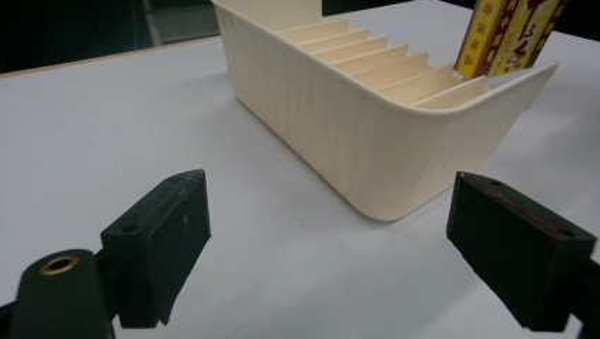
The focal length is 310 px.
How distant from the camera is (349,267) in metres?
0.248

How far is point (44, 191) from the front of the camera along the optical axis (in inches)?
11.14

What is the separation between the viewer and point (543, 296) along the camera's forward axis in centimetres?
7.3

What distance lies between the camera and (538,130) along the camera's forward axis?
404 mm

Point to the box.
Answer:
(508, 36)

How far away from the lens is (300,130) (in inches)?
11.70

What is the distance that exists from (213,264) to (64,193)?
16.4 centimetres

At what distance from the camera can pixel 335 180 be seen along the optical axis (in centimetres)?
28.8

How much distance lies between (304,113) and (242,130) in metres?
0.121

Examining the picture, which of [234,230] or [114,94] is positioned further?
[114,94]

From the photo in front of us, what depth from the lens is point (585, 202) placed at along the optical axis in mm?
312

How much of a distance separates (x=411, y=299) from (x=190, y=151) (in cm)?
25.9

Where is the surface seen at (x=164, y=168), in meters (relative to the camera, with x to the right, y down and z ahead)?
(-0.138, -0.001, 0.314)

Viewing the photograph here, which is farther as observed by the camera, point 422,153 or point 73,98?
point 73,98

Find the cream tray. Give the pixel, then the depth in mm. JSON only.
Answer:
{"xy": [368, 133], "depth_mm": 225}

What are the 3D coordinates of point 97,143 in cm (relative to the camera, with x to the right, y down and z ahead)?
(-22.2, -2.9, 33.7)

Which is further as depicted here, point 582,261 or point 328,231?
point 328,231

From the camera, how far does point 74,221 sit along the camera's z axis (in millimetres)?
260

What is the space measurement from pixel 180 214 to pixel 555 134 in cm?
48.6
